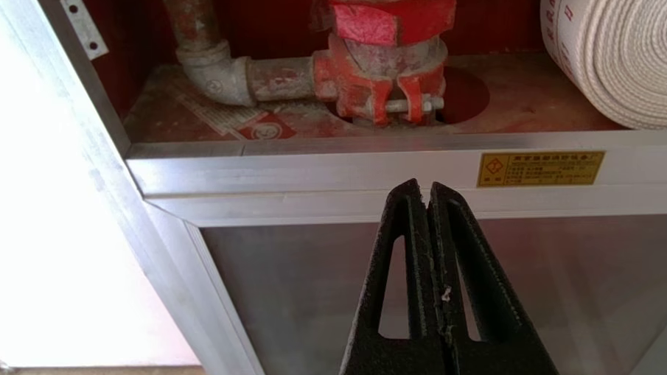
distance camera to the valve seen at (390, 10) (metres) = 0.33
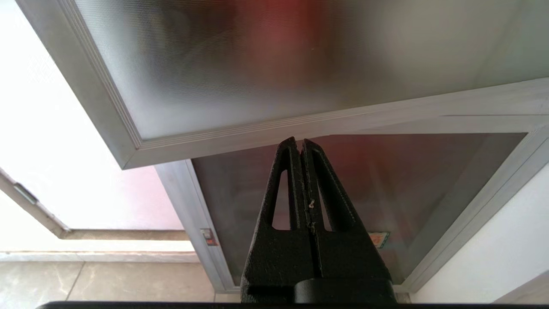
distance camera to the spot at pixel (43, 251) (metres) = 1.17
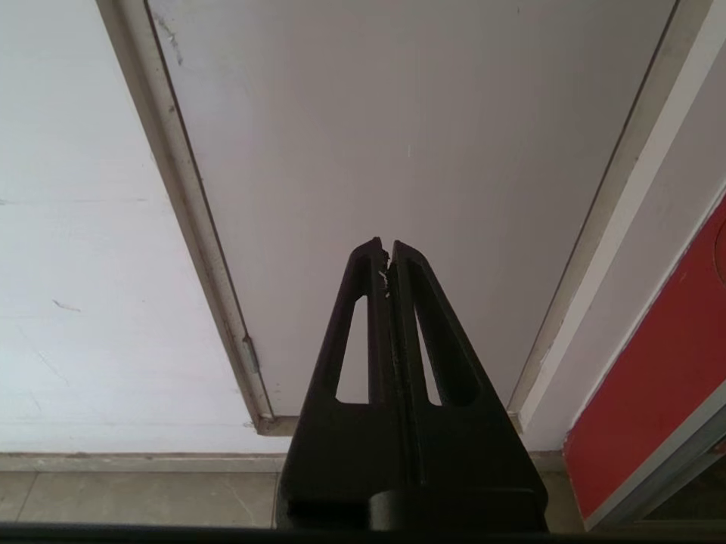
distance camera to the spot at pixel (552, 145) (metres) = 0.58
